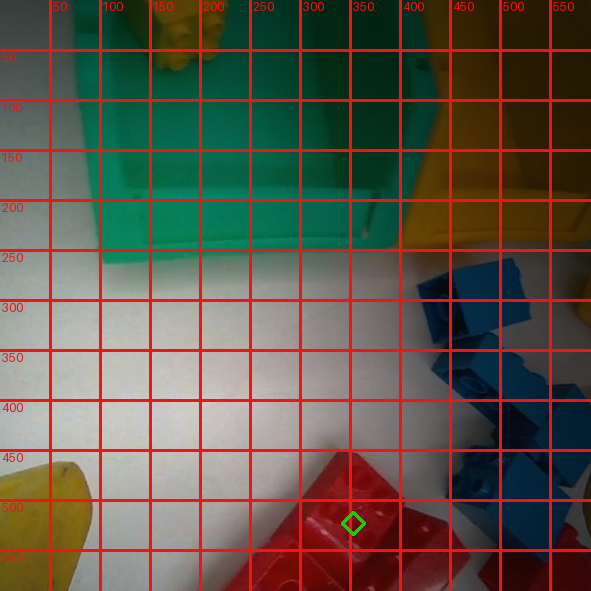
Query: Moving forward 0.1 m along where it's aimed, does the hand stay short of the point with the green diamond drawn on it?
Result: no
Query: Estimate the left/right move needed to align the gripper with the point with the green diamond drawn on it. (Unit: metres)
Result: 0.008 m to the right
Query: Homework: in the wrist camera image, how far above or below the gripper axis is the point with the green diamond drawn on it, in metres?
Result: 0.096 m down
